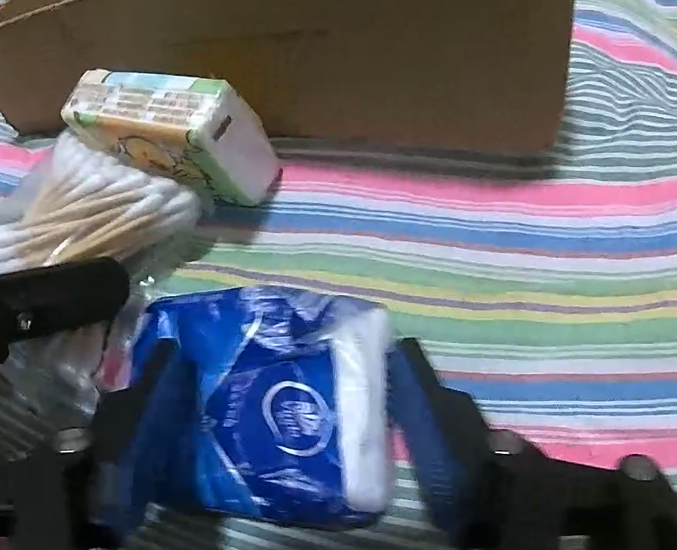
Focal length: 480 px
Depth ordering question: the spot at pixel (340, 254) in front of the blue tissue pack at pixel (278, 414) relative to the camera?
No
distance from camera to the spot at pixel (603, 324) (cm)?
Maybe 12 cm.
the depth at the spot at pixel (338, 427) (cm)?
About 10 cm from the camera.
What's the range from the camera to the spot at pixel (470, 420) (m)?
Roughly 0.09 m from the viewpoint.
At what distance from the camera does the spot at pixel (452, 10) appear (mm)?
That's 105 mm.
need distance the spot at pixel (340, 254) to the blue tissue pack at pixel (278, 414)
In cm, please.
roughly 6 cm
